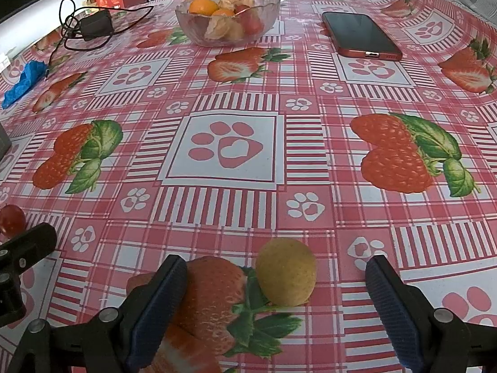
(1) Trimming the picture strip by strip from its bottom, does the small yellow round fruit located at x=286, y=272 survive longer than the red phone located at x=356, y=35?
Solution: No
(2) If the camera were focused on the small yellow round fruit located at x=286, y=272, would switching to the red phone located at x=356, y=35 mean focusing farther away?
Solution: Yes
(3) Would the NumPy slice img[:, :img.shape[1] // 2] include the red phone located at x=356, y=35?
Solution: No
